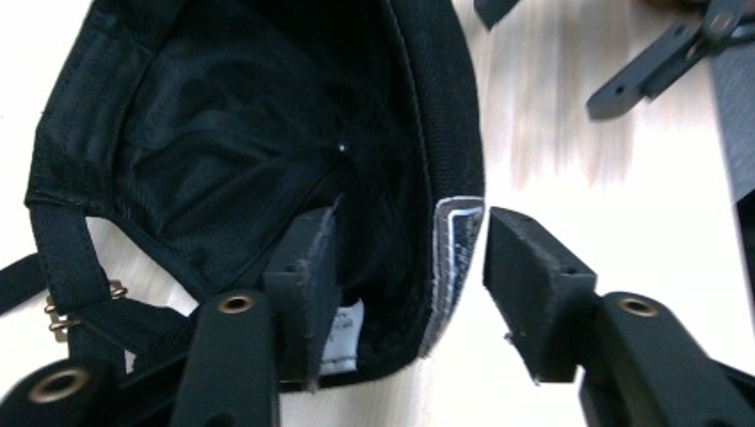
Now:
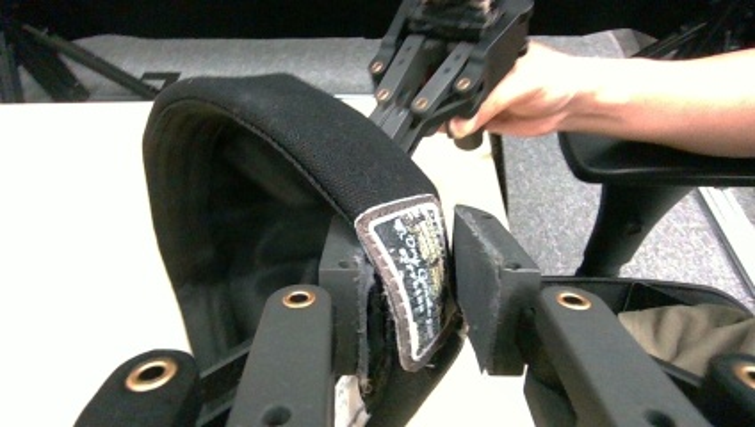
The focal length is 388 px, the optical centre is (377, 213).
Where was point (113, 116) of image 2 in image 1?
out of view
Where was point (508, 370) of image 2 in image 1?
on the gripper
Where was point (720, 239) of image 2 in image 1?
out of view
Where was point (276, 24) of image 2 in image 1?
out of view
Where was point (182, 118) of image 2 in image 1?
moved
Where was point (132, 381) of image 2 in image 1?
on the gripper
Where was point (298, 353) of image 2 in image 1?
on the gripper
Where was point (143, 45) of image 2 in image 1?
out of view
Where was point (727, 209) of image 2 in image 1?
out of view
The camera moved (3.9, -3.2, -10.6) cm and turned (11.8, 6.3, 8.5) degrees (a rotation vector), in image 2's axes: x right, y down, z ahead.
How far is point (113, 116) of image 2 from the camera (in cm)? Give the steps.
Match in image 1: out of view, so can't triangulate
Estimated depth: about 40.3 cm
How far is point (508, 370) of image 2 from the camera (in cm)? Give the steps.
Match in image 1: it moves with the camera, so can't triangulate
Estimated depth: about 8.0 cm
